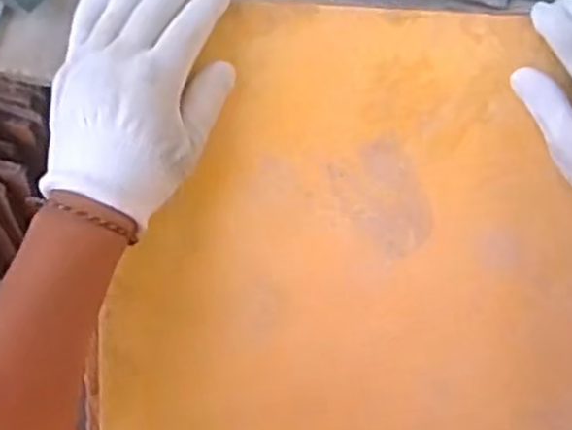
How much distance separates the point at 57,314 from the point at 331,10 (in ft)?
0.75

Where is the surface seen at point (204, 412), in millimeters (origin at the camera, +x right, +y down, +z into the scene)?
(-49, 122, 417)

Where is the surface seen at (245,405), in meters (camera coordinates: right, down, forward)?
(-0.024, 0.118, 0.418)

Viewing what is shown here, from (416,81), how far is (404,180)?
0.200 ft

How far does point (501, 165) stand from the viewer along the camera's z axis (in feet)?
1.35

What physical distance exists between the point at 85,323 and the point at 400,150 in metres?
0.20

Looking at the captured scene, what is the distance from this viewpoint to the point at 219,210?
41.1 centimetres

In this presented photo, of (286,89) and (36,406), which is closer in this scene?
(36,406)

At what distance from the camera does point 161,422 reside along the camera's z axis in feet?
1.37

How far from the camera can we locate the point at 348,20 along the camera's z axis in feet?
1.34

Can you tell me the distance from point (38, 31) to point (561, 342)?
1.241ft

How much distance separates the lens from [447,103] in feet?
1.35

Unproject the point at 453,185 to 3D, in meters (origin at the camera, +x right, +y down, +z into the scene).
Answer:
(0.104, -0.018, 0.410)

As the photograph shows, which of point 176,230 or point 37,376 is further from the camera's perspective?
point 176,230

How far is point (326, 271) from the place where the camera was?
41.3 centimetres

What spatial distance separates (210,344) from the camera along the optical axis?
41.7 centimetres

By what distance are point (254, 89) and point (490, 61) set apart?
14.6 cm

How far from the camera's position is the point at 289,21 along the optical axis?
1.339 feet

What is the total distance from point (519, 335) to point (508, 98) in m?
0.15

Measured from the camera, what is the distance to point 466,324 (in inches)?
16.29
